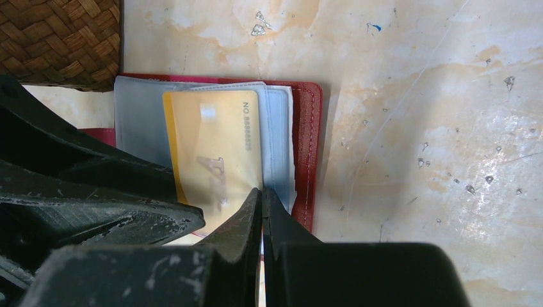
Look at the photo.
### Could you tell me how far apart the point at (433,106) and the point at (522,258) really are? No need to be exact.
7 cm

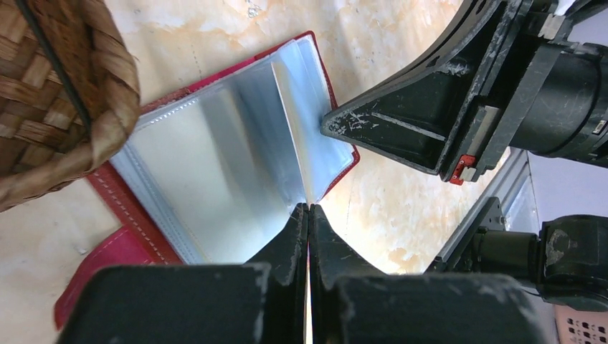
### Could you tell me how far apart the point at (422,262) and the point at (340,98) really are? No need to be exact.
19 cm

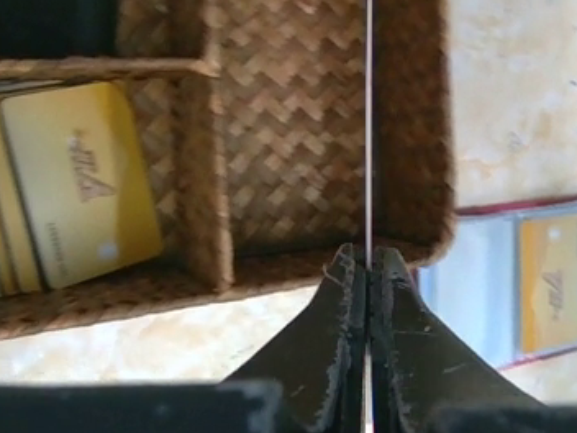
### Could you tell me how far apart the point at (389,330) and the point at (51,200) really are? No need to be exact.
25 cm

